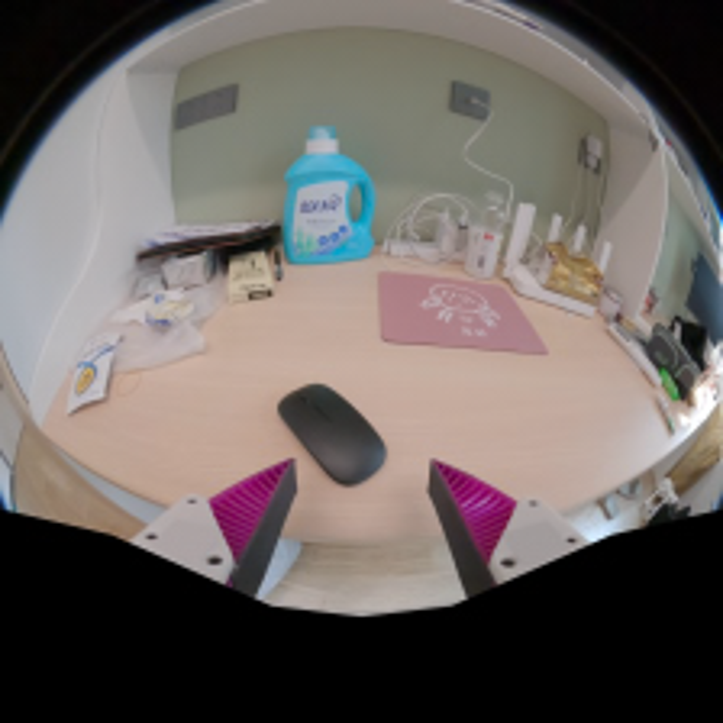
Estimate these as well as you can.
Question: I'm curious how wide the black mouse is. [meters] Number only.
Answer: 0.050

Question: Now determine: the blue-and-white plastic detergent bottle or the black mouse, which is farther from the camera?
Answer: blue-and-white plastic detergent bottle

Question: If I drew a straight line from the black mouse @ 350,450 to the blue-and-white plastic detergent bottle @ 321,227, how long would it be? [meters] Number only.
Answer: 0.411

